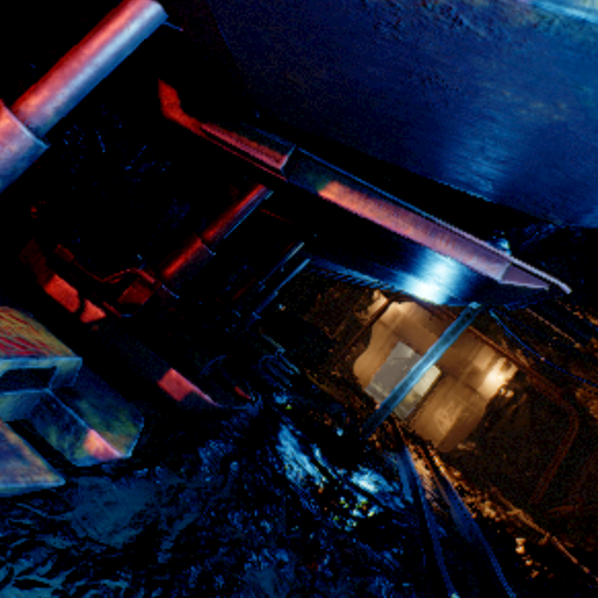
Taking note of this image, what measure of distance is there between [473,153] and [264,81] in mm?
913

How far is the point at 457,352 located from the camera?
2321cm

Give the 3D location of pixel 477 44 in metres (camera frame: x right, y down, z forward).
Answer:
(0.47, -0.69, 1.74)

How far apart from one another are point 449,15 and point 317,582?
281 centimetres

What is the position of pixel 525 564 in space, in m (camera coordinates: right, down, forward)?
(3.38, 3.94, 11.02)

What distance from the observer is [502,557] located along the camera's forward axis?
9516mm

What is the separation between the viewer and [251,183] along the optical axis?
556 cm

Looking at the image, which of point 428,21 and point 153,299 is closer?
point 428,21

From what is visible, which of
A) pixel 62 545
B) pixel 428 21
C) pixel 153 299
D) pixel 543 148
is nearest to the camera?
pixel 428 21

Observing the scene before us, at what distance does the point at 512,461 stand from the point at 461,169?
20.7 metres

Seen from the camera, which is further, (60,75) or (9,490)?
(60,75)

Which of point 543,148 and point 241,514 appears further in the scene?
point 241,514

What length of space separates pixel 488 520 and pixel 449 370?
459 inches

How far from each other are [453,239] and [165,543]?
2.65 meters

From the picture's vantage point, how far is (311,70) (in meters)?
2.40

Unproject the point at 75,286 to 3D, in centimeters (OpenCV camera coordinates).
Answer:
(-163, -11, 464)

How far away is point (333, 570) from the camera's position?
11.8ft

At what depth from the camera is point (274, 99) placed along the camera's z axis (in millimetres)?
2917

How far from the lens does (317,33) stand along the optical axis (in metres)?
2.06

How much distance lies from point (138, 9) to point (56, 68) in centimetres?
40

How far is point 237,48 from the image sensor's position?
2.47 meters

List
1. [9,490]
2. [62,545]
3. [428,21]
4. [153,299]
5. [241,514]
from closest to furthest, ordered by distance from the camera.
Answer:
[428,21] < [9,490] < [62,545] < [241,514] < [153,299]

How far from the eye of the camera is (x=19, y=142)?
2.38m
